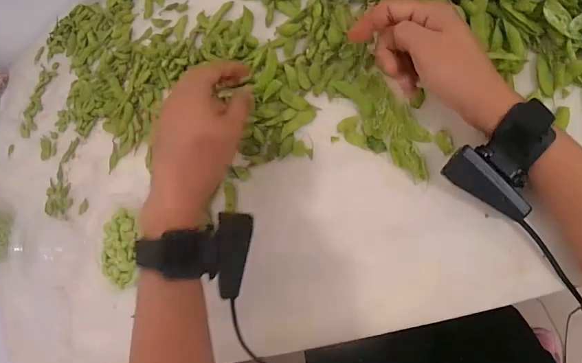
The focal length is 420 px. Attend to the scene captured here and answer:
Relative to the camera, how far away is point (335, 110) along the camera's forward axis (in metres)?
0.400

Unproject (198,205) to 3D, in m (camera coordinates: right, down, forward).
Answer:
(-0.071, 0.017, 0.323)

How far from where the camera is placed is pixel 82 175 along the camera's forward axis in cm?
56.6

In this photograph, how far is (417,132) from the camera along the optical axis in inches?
14.13

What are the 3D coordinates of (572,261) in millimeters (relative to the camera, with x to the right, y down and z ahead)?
(214, 50, 267)

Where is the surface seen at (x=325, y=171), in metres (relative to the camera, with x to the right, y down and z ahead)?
(0.032, -0.009, 0.391)

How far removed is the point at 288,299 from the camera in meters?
0.390

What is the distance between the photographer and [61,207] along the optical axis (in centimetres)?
57.6

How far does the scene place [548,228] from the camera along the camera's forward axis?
0.905ft

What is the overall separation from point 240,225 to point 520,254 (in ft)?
0.755

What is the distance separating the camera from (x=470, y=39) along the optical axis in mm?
266

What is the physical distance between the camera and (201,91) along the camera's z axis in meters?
0.335

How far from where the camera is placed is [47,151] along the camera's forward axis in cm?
62.8
